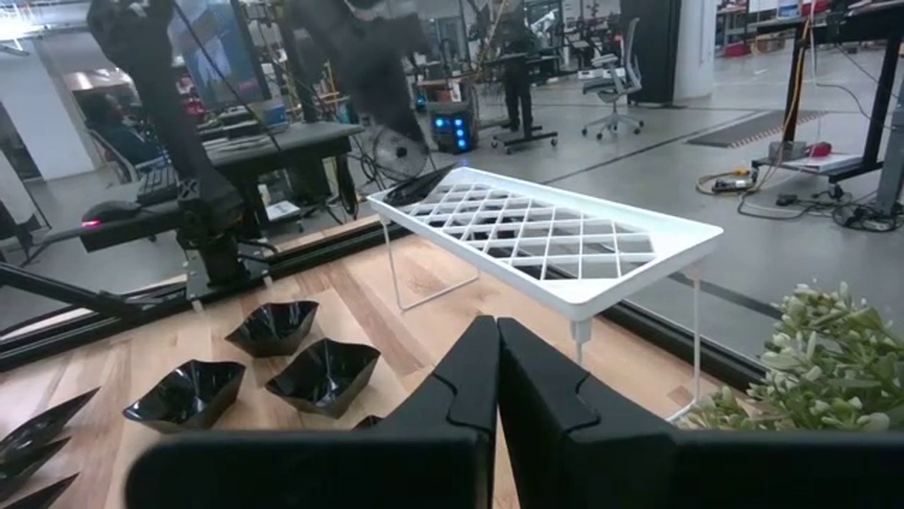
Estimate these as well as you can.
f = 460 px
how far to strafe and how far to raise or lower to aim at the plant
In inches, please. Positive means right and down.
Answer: [4.3, 1.0]
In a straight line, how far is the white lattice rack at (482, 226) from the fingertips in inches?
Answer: 11.5
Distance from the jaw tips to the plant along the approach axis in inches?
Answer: 1.1
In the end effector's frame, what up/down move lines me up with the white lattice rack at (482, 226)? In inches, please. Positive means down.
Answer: 2.4
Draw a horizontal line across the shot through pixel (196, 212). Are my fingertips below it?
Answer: yes
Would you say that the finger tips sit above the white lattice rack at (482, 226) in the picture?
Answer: no
